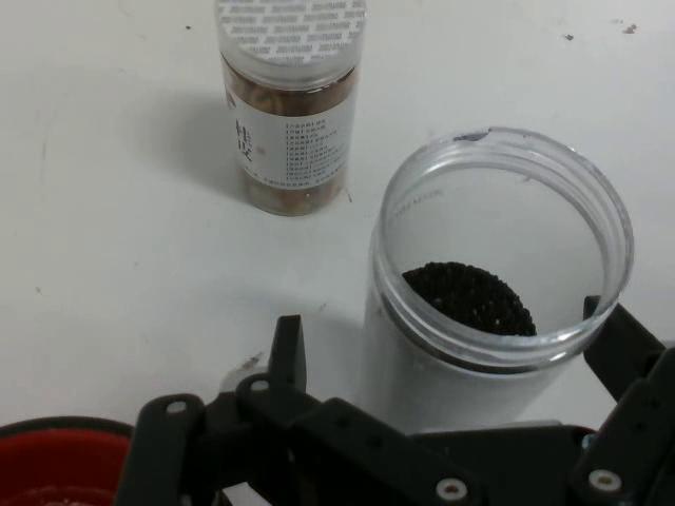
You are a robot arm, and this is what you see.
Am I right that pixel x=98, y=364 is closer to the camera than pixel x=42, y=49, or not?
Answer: Yes.
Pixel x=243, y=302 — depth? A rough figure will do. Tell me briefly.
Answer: Pixel x=243, y=302 has a depth from the camera of 332 millimetres.
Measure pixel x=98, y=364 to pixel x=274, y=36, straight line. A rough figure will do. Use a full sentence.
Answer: The actual distance between pixel x=98, y=364 and pixel x=274, y=36 is close to 177 millimetres.
